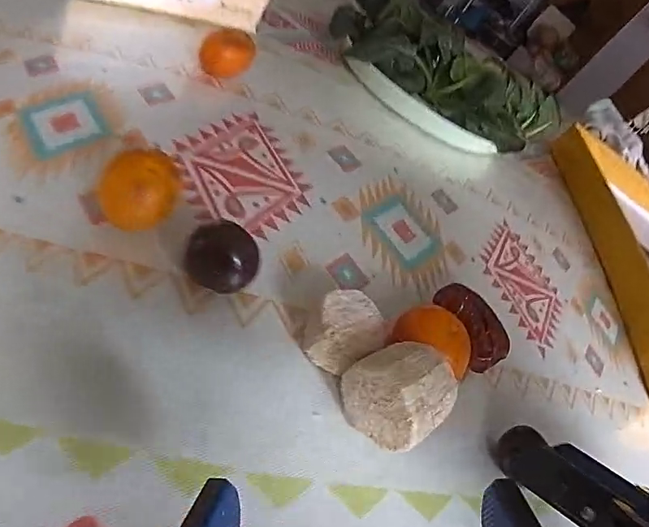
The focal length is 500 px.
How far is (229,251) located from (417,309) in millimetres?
79

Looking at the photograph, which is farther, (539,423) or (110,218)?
(539,423)

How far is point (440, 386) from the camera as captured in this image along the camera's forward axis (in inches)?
6.59

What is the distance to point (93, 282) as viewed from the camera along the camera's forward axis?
0.555 ft

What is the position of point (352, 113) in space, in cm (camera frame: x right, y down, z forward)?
(1.7, -10.3, 32.9)

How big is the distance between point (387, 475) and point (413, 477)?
1.3 cm

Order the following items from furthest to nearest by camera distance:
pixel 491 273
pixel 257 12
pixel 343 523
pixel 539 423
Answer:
pixel 257 12, pixel 491 273, pixel 539 423, pixel 343 523

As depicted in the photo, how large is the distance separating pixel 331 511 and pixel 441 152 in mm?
273

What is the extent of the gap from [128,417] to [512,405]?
17.8 centimetres

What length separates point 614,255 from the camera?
0.372 meters

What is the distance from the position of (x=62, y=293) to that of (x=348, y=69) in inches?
11.33

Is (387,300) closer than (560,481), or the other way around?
(560,481)

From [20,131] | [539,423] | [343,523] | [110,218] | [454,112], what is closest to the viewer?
[343,523]

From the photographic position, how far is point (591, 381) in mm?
275

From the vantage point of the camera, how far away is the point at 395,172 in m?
0.305

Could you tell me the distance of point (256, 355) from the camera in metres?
0.181

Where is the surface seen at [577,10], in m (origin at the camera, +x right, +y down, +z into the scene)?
(1.800, -1.997, 3.056)

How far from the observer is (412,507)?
16.9 centimetres

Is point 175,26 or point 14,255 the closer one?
point 14,255

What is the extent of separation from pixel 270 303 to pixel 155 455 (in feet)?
0.258

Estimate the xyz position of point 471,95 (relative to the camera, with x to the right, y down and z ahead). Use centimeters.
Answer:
(10.3, -12.5, 33.8)

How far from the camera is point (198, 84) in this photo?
27.2 cm

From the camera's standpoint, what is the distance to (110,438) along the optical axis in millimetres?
138
